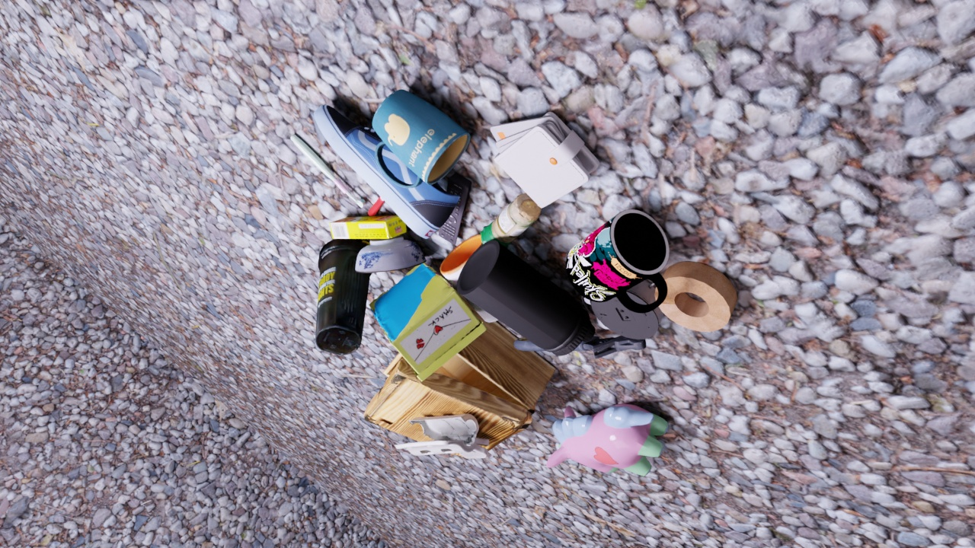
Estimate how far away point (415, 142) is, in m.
0.837
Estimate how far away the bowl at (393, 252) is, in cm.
111.0
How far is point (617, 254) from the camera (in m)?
0.798
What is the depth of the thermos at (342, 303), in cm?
115.2
